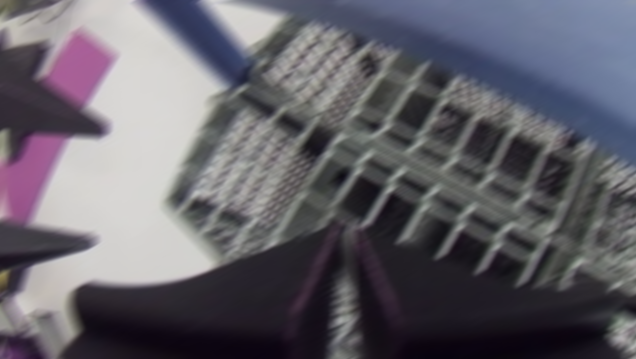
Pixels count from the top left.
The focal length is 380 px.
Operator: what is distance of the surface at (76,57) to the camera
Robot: about 53.0 cm
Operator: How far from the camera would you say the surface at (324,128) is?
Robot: about 15.5 cm
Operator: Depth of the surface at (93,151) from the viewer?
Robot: about 41.8 cm
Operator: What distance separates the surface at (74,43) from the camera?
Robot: about 55.5 cm
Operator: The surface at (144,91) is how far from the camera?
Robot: about 40.7 cm
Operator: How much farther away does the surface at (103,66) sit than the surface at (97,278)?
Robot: about 11.6 cm
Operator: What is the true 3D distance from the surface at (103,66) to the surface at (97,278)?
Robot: about 30.2 cm
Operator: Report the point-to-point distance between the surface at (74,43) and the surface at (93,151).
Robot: about 29.7 cm
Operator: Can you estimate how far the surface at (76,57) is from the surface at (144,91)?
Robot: about 26.7 cm
